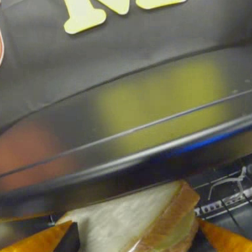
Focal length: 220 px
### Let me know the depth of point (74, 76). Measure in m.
0.499 m

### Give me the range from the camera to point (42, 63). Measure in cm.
49.1 cm

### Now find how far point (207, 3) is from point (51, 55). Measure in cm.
42.9 cm

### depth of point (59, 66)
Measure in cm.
49.4 cm

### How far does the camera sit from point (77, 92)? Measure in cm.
50.7 cm

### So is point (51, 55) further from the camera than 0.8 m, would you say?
no

